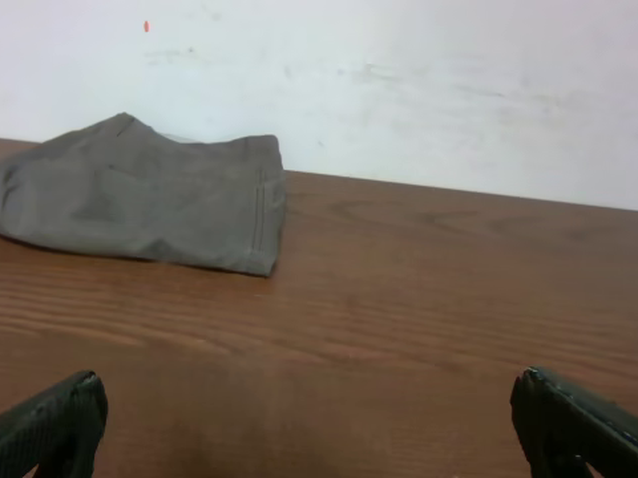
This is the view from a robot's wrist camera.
Query: What's the range from the camera to the spot at <113, 145>?
Result: Around 50.5 centimeters
Query: how far away is the spot at <437, 452> from the clothes at <136, 193>
Result: Around 37.7 centimeters
Query: is the spot at <298, 75> more distant from the lens than the clothes at <136, 193>
(Y/N)
Result: Y
Query: How far does the camera sit from the spot at <160, 125>?
Result: Around 57.3 centimeters
